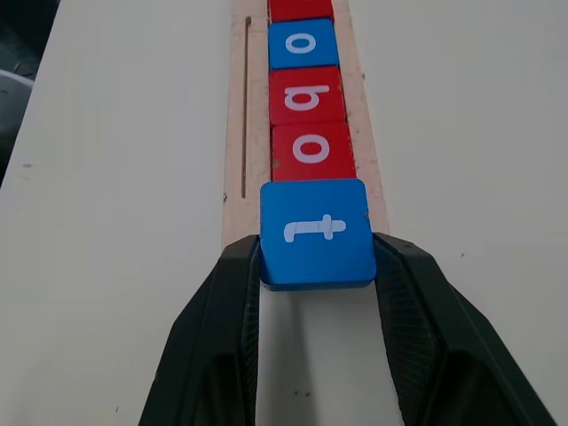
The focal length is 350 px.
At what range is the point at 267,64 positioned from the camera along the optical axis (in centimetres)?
15.2

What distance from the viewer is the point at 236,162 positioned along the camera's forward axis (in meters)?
0.136

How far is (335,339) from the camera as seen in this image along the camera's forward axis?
0.115 m

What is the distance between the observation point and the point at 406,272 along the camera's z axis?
0.241 feet

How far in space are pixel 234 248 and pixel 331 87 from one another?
0.083 meters

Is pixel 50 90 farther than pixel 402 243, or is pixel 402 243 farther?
pixel 50 90

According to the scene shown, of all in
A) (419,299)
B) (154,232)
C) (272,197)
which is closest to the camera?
(419,299)

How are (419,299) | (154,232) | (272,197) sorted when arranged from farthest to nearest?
(154,232) > (272,197) > (419,299)

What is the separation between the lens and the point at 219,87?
6.33 inches

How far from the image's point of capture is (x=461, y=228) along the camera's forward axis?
5.09 inches

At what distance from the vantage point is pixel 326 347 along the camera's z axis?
115 mm

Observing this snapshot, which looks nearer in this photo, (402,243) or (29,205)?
(402,243)

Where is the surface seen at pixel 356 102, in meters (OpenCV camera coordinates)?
(0.031, -0.045, 0.144)

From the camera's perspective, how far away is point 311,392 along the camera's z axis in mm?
110

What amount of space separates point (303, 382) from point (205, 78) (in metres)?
0.135

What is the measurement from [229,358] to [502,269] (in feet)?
0.354

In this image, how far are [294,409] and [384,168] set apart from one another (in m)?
0.092

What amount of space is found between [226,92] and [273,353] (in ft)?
0.369

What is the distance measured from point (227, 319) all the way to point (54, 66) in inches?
7.16

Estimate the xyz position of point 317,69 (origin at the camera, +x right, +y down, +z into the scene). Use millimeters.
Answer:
(15, -58, 142)

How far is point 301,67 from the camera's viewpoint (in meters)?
0.143

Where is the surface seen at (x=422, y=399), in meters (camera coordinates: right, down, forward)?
(0.027, 0.036, 0.066)

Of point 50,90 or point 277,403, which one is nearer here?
point 277,403
